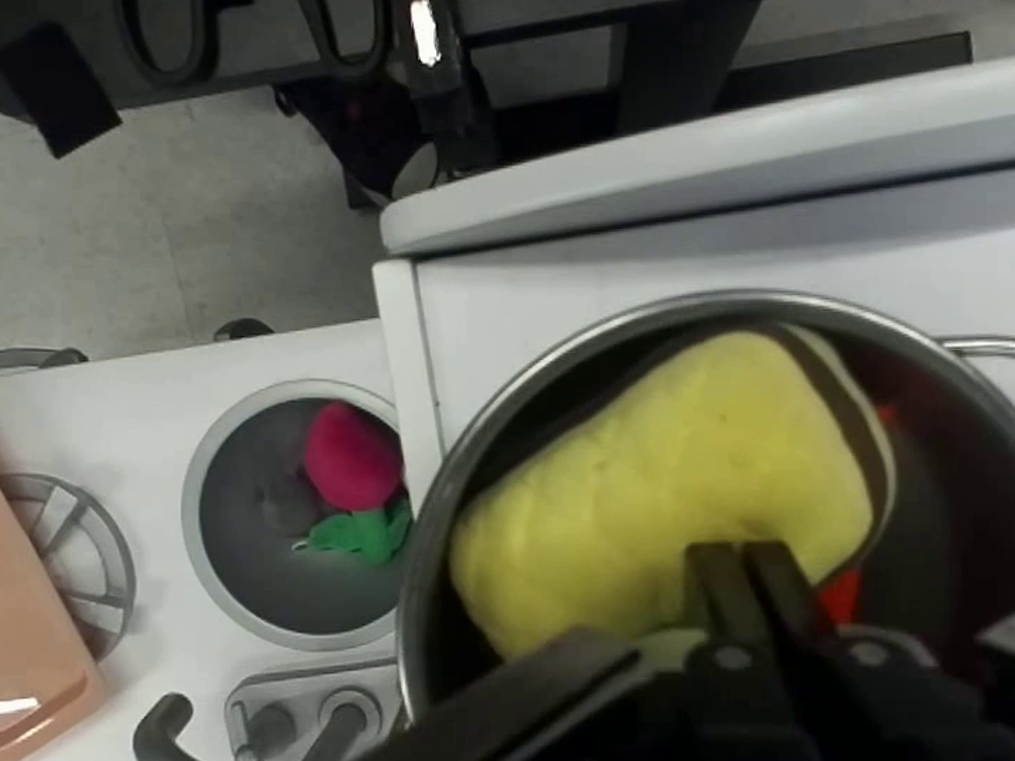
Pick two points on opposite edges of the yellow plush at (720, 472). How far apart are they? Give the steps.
Real size ≈ 7.8 cm
Edges: (450, 554), (879, 424)
Size in the image = √((879 - 450)² + (554 - 424)²) = 448 px
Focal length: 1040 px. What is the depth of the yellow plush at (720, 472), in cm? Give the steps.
Distance from the camera = focal length · real size / size in the image = 1040 · 7.8 / 448 = 18.1 cm
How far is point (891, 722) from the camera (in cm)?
11.0
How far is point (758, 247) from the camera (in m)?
0.226
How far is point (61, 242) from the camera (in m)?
1.051
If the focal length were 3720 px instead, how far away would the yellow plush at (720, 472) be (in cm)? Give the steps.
Distance from the camera = focal length · real size / size in the image = 3720 · 7.8 / 448 = 64.8 cm
